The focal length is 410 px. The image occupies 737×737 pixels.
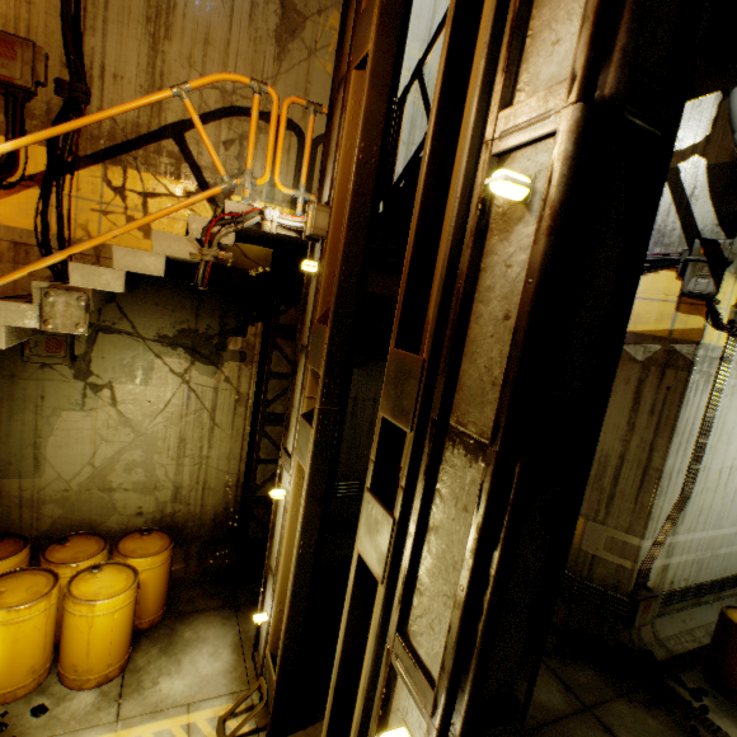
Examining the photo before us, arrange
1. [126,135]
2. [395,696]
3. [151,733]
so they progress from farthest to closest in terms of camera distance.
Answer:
1. [126,135]
2. [151,733]
3. [395,696]

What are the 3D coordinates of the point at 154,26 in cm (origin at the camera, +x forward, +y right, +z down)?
(550, -296, -471)

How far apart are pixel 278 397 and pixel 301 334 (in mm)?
2044

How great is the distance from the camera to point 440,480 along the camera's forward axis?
2.34m

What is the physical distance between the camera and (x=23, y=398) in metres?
5.70

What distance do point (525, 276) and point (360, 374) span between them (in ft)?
20.2

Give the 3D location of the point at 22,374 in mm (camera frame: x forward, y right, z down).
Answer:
(5637, -4944, 81)

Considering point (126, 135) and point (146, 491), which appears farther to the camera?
point (146, 491)

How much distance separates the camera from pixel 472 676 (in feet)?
6.60

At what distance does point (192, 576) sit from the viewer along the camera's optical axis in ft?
22.9

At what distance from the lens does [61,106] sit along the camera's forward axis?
17.2ft

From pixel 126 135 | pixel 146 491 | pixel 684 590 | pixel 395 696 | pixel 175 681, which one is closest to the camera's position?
pixel 395 696

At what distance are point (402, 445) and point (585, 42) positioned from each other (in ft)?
7.63

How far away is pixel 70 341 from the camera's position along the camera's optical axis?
5.64 meters

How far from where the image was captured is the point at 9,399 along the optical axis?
5.63 metres

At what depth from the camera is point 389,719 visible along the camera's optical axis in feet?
8.52

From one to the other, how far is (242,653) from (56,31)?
8683 mm

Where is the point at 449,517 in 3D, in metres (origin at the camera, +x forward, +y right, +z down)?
(2.25, 0.44, 0.82)

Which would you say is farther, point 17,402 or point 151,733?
point 17,402

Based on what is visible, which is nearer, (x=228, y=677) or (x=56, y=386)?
(x=228, y=677)

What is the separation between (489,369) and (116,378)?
608cm

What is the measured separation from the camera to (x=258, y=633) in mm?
5597

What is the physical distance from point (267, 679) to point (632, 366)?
696 cm
